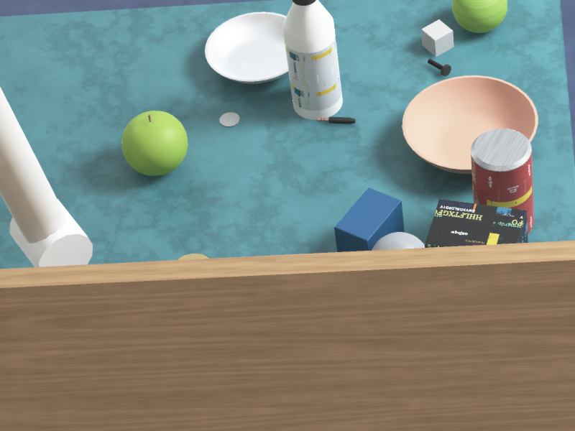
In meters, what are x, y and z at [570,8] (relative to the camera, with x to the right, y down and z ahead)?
(0.515, -0.377, 4.118)

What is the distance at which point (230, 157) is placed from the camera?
8.722ft

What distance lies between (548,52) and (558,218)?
0.278 meters

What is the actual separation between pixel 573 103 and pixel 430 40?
49.47 inches

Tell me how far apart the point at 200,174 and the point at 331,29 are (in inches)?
9.00

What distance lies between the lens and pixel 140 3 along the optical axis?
4.250 metres

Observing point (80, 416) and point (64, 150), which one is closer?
point (80, 416)

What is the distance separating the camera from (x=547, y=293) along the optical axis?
1.720m

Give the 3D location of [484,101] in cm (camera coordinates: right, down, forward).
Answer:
(23.1, -13.4, 265.7)

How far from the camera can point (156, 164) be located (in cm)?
260.8

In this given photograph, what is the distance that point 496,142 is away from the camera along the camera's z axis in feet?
8.064

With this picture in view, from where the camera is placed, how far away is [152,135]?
2.601 m

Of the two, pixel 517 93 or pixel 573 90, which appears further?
pixel 573 90

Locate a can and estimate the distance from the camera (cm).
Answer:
(503, 171), 243.3 cm

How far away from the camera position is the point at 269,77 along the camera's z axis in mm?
2710

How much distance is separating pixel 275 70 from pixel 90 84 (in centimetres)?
22.9

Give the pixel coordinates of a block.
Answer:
(369,222)

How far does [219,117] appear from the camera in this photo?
270.8 centimetres

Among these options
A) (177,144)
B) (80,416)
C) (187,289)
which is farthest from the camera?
(177,144)
